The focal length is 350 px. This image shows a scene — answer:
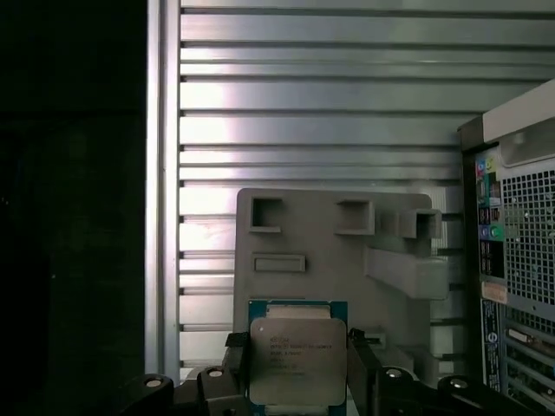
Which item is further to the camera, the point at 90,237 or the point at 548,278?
the point at 90,237

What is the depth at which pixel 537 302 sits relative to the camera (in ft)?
0.963

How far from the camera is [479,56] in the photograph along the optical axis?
0.402 metres

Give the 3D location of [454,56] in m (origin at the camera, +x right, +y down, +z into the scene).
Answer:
(0.211, -0.182, 0.401)

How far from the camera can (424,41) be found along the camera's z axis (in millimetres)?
400

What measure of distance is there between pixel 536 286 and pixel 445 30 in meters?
0.300

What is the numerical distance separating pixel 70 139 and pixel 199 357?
110.5 cm

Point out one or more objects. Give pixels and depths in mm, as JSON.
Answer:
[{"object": "table", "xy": [304, 113], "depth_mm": 392}, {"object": "cpu", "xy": [297, 362], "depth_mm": 149}, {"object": "grey fixture", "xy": [329, 251], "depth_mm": 378}]

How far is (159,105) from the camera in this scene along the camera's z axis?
1.261 ft

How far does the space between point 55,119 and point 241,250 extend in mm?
1148

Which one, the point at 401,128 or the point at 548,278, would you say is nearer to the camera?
the point at 548,278

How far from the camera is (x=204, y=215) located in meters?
0.383

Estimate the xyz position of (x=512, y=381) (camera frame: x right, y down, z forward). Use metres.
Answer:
(0.246, 0.177, 0.353)

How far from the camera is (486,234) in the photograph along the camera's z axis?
1.179 ft

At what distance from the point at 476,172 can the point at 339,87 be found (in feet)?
0.587

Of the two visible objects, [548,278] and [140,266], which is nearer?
[548,278]

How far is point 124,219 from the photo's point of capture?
1185mm

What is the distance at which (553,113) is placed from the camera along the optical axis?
0.843 feet
